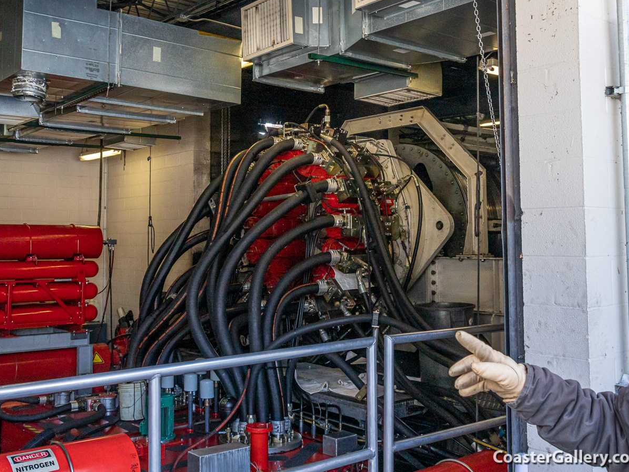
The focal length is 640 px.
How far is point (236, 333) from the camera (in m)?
4.996
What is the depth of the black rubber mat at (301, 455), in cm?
407.2
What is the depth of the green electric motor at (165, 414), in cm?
443.0
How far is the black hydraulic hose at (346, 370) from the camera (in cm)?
427.3
